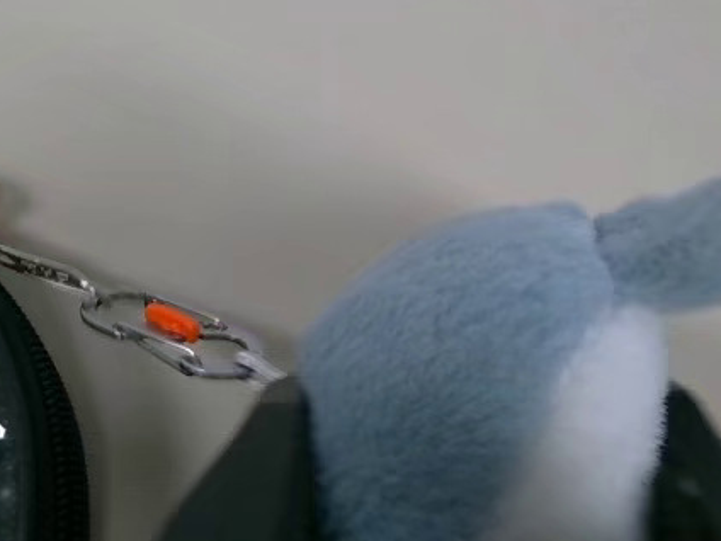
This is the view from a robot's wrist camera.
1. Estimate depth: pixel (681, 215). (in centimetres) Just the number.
7
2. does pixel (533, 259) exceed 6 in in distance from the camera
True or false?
false
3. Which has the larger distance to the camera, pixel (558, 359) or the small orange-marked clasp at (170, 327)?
small orange-marked clasp at (170, 327)
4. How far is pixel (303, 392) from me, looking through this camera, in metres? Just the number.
0.08
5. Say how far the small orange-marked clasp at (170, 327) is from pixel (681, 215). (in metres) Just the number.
0.10
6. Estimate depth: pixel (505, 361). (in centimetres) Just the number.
7
